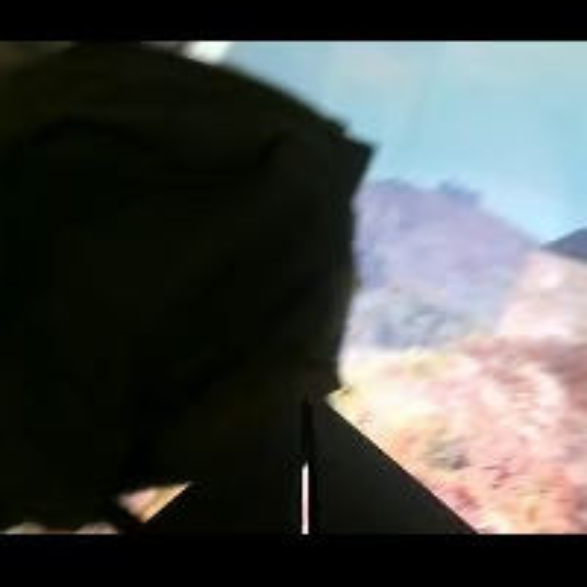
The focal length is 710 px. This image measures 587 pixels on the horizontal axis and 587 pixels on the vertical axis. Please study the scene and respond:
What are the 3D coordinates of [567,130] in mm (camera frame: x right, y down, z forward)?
(236, -141, 609)

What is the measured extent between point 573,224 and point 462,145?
4.68 inches

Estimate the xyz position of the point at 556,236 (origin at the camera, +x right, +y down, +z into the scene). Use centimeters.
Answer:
(20.5, -4.5, 55.1)

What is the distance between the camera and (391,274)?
549mm

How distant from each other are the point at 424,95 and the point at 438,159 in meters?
0.080

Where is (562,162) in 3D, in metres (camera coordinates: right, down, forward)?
(0.224, -0.109, 0.589)

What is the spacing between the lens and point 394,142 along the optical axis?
0.623m

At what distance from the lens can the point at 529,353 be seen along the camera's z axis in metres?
0.495

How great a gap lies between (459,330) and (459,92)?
0.819 feet

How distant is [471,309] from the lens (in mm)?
522

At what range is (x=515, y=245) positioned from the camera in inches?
21.62

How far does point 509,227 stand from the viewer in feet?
1.834

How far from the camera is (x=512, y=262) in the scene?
0.542 m

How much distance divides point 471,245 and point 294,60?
283 millimetres

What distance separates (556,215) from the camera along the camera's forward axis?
1.840ft

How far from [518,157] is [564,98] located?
87mm

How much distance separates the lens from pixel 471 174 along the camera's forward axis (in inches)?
23.32

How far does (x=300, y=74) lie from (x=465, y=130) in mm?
176
